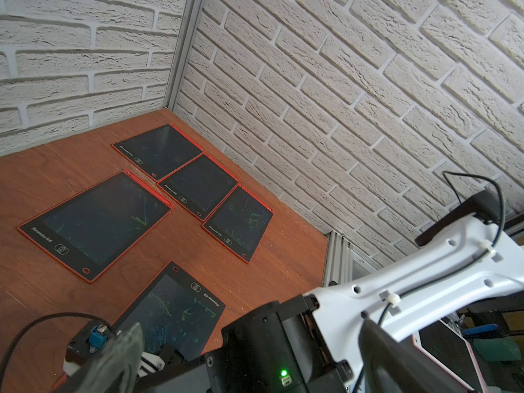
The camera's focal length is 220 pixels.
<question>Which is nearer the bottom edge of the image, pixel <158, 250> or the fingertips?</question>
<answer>the fingertips</answer>
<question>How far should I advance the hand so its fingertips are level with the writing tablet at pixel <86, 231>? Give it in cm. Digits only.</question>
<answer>27</answer>
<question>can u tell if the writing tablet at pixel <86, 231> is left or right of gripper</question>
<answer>left</answer>
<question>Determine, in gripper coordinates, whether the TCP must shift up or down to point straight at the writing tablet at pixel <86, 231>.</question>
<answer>down</answer>
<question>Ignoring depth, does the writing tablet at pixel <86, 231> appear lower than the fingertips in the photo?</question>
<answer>no</answer>
